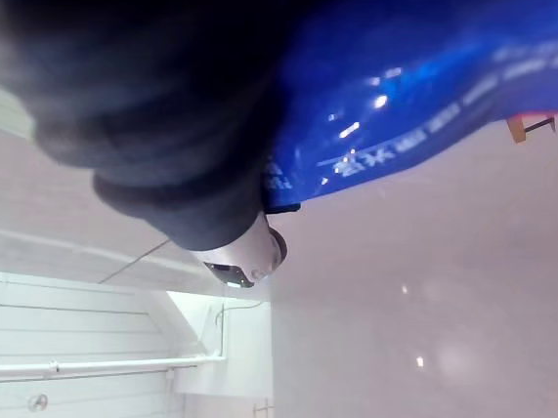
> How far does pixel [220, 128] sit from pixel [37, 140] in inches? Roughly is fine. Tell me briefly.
About 3 inches, straight-line.
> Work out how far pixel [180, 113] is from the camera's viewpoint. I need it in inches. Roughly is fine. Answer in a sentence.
I'd estimate 3 inches.
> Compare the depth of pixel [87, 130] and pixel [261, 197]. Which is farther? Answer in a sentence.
Pixel [261, 197] is deeper.
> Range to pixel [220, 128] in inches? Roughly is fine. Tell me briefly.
Maybe 3 inches.
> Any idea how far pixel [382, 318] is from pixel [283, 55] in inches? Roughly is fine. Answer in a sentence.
It comes to 45 inches.
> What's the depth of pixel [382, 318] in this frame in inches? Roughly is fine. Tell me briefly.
Roughly 42 inches.
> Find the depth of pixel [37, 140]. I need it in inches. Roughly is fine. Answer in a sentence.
Its depth is about 4 inches.
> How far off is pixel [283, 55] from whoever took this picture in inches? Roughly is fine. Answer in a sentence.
I'd estimate 3 inches.
